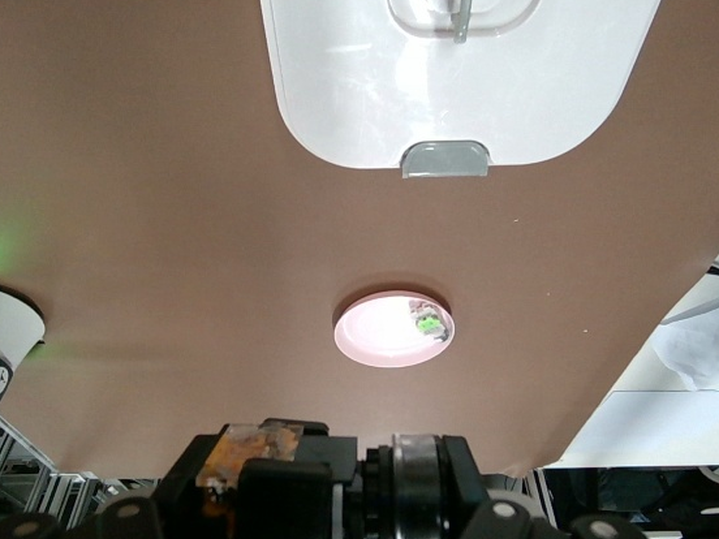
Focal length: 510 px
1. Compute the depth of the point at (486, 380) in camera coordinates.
About 92.4 centimetres from the camera.
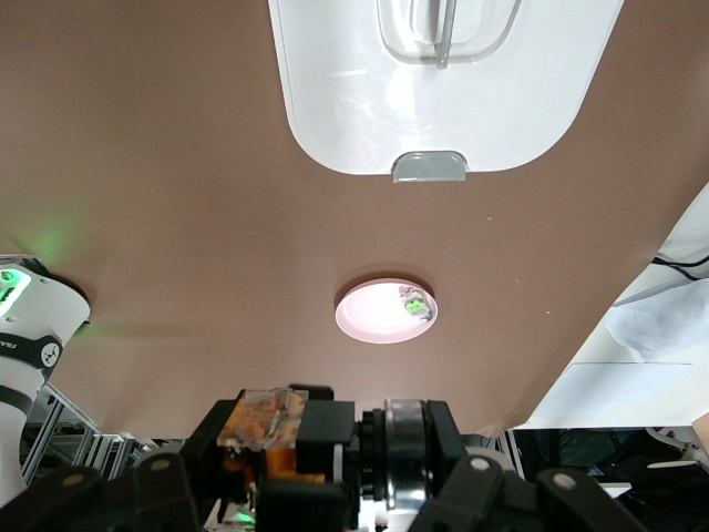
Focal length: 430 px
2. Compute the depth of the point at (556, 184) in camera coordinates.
About 58.8 centimetres from the camera.
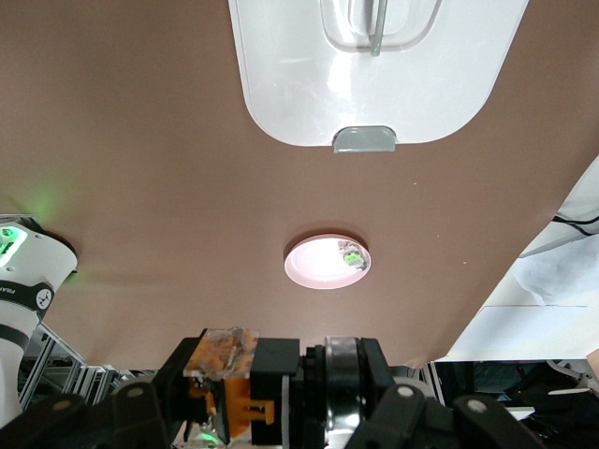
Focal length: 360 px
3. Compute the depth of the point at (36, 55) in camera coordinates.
About 45.1 centimetres from the camera.
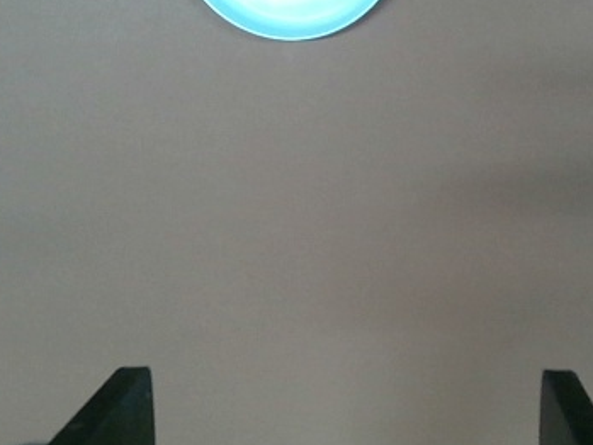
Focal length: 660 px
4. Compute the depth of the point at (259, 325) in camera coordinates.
About 62.3 centimetres from the camera.
